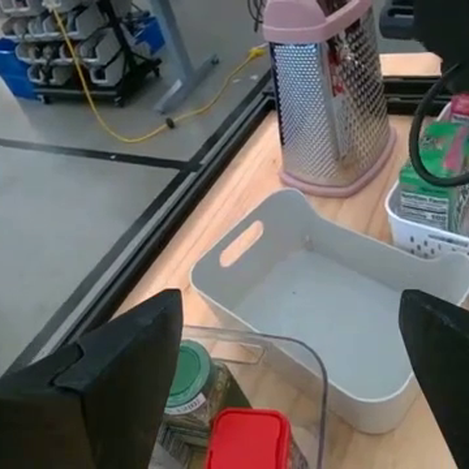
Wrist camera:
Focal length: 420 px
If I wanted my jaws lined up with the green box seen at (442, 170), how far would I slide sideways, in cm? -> Probably 12.7 cm to the right.
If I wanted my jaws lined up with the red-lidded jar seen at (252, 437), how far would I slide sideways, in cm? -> Probably 1.3 cm to the left.
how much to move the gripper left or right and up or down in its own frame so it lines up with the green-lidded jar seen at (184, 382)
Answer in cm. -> The gripper should go 5.4 cm to the left and 11.4 cm down.
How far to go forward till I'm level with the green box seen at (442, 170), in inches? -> Roughly 8.4 in ahead of the tips.
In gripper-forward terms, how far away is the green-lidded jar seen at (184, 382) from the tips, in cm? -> Approximately 11.3 cm.
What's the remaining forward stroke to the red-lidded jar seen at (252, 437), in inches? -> About 3.8 in along the axis.
